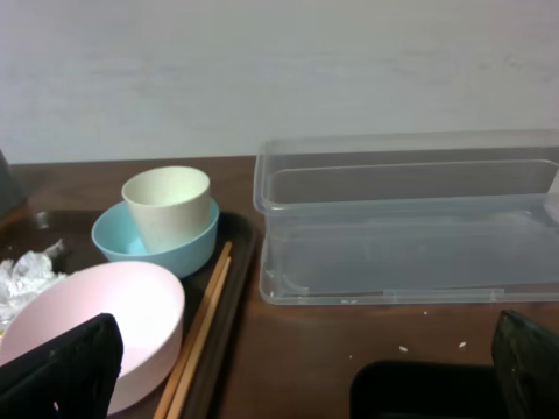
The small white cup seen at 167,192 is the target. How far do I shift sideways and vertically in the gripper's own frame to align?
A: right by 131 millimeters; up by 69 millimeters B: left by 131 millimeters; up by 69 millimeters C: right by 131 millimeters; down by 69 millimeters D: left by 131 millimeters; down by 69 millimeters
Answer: D
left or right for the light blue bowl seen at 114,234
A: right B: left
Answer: B
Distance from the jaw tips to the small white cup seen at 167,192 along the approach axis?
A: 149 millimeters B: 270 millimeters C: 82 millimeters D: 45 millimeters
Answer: B
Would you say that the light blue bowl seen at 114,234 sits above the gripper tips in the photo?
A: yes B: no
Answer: A
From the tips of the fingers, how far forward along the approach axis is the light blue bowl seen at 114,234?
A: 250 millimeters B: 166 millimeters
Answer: A
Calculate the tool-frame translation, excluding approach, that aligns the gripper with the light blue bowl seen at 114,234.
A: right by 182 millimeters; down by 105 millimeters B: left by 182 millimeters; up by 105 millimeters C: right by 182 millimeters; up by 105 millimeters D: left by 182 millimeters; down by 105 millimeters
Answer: D
